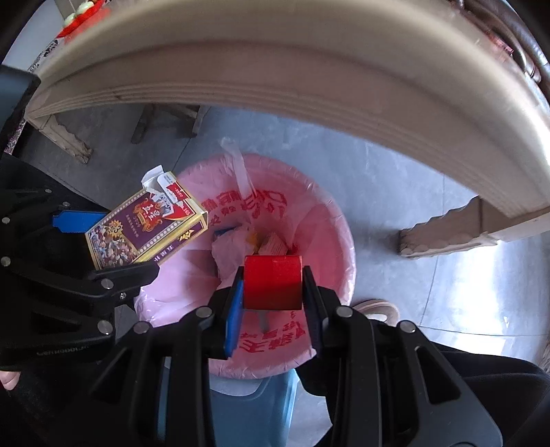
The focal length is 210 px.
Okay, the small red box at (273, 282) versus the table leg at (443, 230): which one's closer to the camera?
I'd say the small red box.
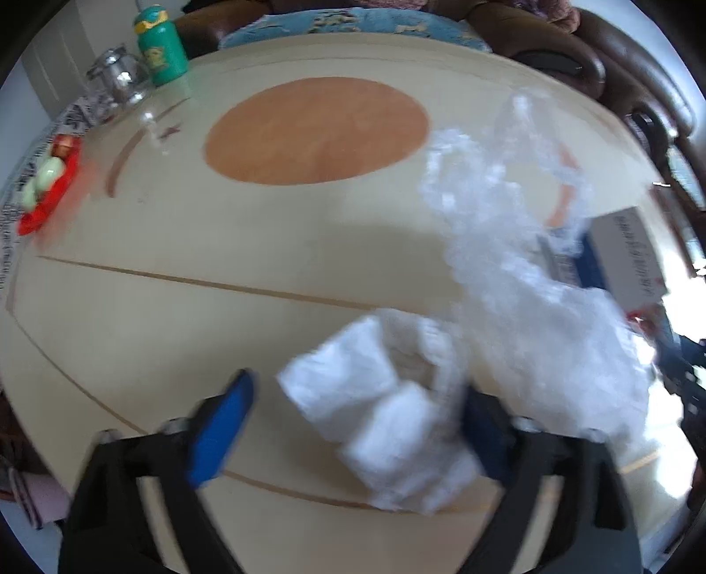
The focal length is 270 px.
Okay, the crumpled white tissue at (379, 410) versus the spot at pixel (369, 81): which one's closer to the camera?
I'd say the crumpled white tissue at (379, 410).
